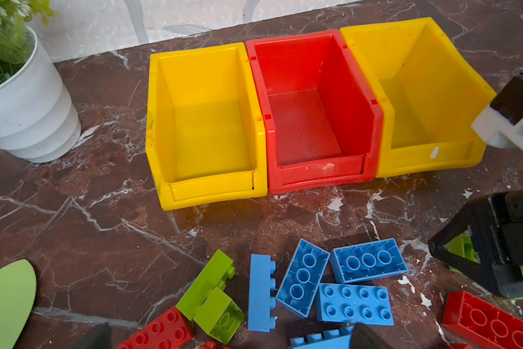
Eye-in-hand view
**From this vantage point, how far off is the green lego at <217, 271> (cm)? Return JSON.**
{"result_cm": 23.4}

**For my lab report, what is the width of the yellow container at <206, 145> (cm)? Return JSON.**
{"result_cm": 12.1}

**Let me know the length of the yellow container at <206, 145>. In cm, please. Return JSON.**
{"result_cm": 18.4}

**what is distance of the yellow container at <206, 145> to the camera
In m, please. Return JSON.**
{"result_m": 0.335}

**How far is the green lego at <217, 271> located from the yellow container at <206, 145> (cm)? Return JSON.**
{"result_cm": 17.0}

